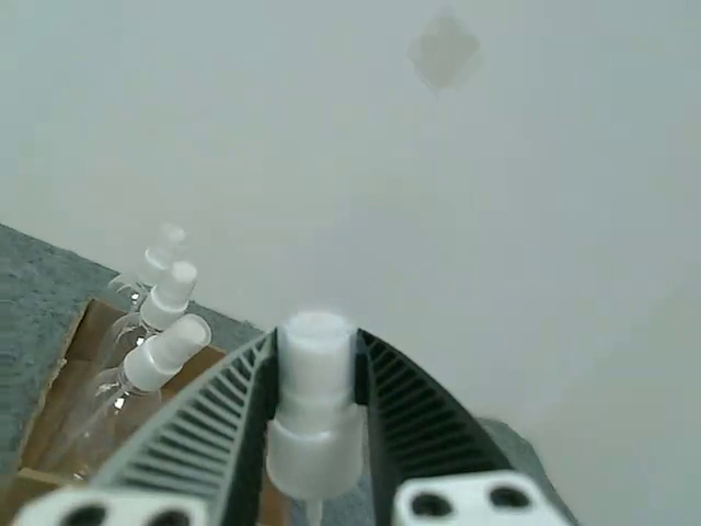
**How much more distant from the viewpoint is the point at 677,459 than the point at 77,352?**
0.234 m

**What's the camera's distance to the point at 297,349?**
0.115 m

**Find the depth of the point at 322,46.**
0.426 m

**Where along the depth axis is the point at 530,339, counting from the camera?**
0.674 m

